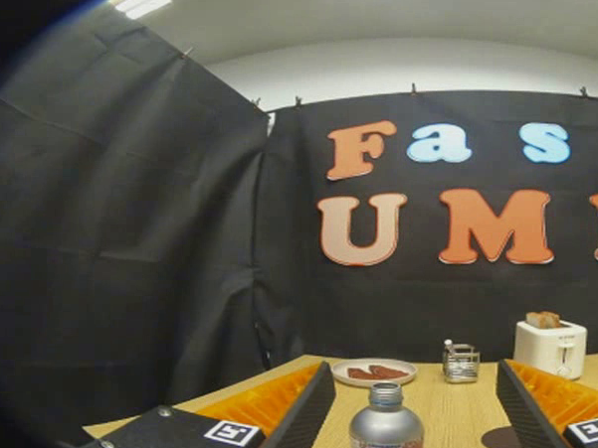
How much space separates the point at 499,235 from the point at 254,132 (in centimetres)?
102.6

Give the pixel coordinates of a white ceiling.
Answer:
[418,2]

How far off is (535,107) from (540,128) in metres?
0.117

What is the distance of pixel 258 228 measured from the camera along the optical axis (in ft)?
4.085

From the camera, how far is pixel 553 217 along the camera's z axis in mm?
792

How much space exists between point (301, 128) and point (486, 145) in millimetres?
729

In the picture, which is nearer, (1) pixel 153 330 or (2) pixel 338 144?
(1) pixel 153 330

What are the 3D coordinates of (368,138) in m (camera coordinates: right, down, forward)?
(0.240, -0.368, 1.158)

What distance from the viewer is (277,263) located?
1.182 meters

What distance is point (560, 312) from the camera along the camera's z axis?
71.3 centimetres

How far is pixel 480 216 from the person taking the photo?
2.982ft

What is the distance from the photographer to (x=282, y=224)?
1211 millimetres

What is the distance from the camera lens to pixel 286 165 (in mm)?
1275

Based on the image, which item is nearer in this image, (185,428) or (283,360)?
(185,428)

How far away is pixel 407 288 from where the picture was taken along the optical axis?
0.969 metres

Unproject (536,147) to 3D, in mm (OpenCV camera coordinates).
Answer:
(777, -331, 868)

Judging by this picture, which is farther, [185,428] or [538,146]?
[538,146]

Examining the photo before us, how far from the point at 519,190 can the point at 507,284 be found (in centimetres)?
36.0
